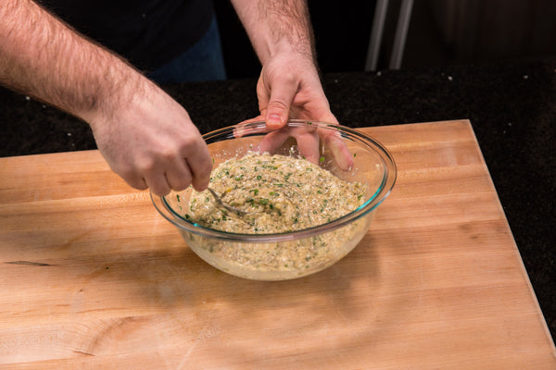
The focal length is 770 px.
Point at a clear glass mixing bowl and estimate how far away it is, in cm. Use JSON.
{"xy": [284, 246], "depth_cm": 79.0}
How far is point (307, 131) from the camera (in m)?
0.920
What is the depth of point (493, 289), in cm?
84.1
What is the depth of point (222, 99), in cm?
118.4
